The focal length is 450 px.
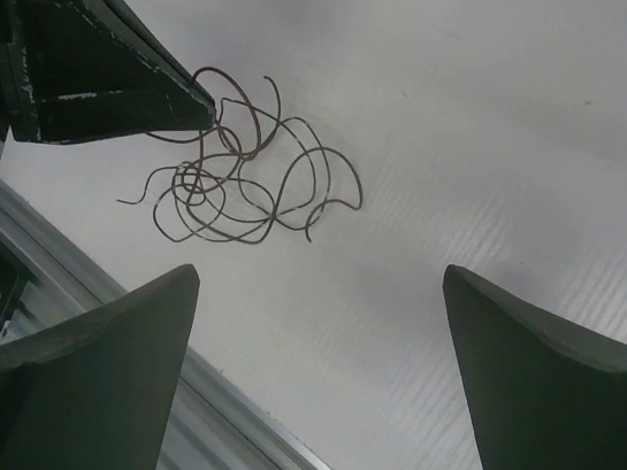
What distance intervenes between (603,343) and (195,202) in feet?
0.96

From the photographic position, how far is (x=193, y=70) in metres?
0.34

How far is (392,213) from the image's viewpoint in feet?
0.89

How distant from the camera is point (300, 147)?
300 millimetres

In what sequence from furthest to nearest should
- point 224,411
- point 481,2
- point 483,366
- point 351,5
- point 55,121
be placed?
point 224,411 → point 351,5 → point 481,2 → point 55,121 → point 483,366

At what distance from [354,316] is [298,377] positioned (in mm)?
57

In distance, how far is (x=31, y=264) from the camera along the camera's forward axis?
41.1 cm

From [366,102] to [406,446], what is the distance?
0.686ft

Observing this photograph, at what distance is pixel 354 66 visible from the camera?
11.32 inches

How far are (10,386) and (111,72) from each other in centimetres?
16.1

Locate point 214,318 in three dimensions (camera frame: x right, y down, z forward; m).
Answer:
(-0.071, 0.060, 0.322)

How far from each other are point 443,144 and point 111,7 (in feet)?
0.60

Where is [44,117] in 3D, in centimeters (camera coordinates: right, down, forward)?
(-11.3, -4.9, 18.8)

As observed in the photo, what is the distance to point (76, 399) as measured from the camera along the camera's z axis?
0.262 feet

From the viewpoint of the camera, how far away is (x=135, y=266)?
358mm

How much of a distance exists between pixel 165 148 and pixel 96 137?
146 millimetres

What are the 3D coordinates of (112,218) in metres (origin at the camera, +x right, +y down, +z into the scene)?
(-0.166, -0.013, 0.371)

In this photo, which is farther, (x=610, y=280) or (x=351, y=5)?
(x=351, y=5)

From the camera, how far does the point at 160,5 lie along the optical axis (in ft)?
1.19

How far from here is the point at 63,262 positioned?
0.39 meters

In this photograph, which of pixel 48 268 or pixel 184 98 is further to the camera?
pixel 48 268

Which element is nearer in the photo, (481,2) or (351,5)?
(481,2)

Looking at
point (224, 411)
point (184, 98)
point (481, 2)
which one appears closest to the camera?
point (184, 98)
